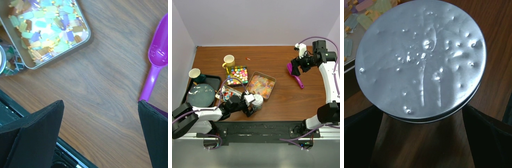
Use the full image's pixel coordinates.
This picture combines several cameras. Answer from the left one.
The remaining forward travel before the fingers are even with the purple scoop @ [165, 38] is 21cm.
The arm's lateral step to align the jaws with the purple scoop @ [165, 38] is 15cm to the right.
